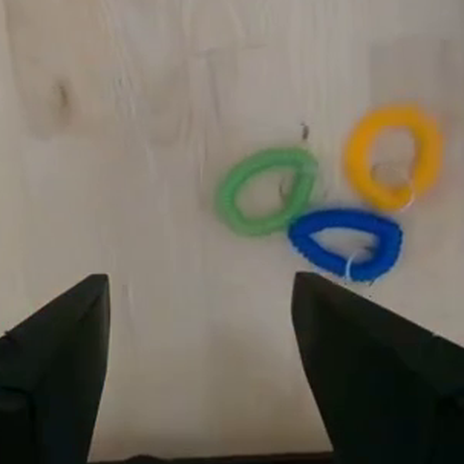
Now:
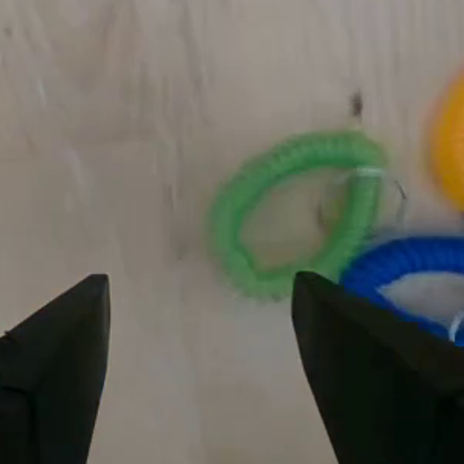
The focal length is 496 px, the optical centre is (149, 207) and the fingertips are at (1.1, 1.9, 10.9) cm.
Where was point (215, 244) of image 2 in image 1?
[220, 205]
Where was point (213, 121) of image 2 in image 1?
[225, 137]
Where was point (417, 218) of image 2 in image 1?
[335, 196]
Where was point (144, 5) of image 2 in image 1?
[192, 72]
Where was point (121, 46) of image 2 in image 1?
[179, 93]
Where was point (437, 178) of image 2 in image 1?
[348, 175]
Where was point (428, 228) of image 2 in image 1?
[340, 203]
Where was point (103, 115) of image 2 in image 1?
[166, 130]
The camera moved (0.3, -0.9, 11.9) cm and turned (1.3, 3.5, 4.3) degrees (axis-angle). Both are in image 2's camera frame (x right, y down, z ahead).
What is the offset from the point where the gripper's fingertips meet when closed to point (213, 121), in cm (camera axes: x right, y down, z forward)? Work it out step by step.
Same point in image 1: (225, 137)
Lens distortion: small
With the camera's turn undone = (225, 137) rotated by (-1.3, -3.5, -4.3) degrees = (189, 145)
Disparity in x = 189 - 213 = -24 px
Pixels from centre = 189 - 149 = 40 px
Depth = (focal length * move right - pixels from centre * move ahead) / disparity = (496 * 0.3 - 40 * 11.9) / (-24) = (148.8 - 476) / (-24) = -327.2 / (-24) = 13.6 cm
Right of the camera = (x - centre x) * depth / focal length = (213 - 149) * 13.6 / 496 = 1.8 cm
Down from the camera = (y - centre y) * depth / focal length = (121 - 207) * 13.6 / 496 = -2.4 cm
From the fingertips = (right, down, depth) - fingertips = (1.8, -2.4, 13.6) - (1.1, 1.9, 10.9) = (0.7, -4.3, 2.7) cm
Between the fingers? no
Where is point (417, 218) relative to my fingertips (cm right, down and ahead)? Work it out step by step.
Same point in image 1: (335, 196)
Lens distortion: small
With the camera's turn undone = (335, 196) rotated by (-1.3, -3.5, -4.3) degrees = (300, 195)
Disparity in x = 300 - 417 = -117 px
Pixels from centre = 300 - 149 = 151 px
Depth = (focal length * move right - pixels from centre * move ahead) / disparity = (496 * 0.3 - 151 * 11.9) / (-117) = (148.8 - 1796.9) / (-117) = -1648.1 / (-117) = 14.1 cm
Right of the camera = (x - centre x) * depth / focal length = (417 - 149) * 14.1 / 496 = 7.6 cm
Down from the camera = (y - centre y) * depth / focal length = (218 - 207) * 14.1 / 496 = 0.3 cm
From the fingertips = (right, down, depth) - fingertips = (7.6, 0.3, 14.1) - (1.1, 1.9, 10.9) = (6.5, -1.6, 3.2) cm
Between the fingers? no
